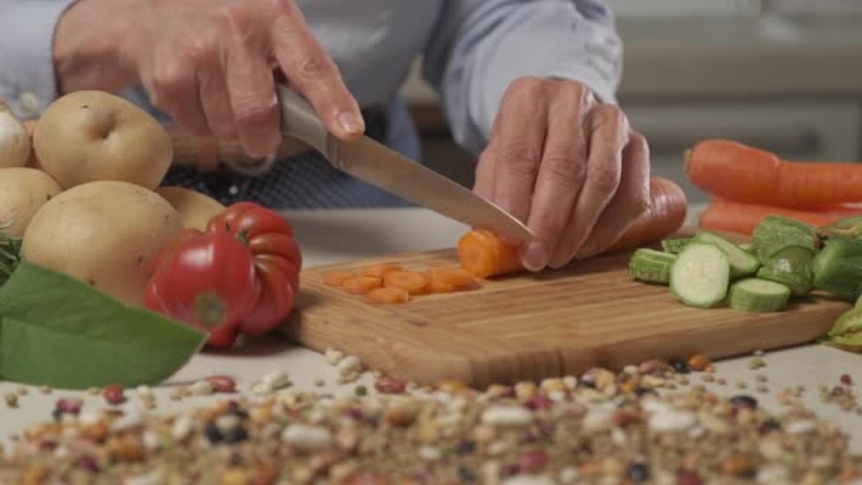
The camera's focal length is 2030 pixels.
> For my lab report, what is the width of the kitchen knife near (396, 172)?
0.8 inches.
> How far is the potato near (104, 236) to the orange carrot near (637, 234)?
14.1 inches.
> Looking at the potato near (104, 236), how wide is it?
3.1 inches.
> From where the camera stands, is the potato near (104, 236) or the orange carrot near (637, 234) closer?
The potato.
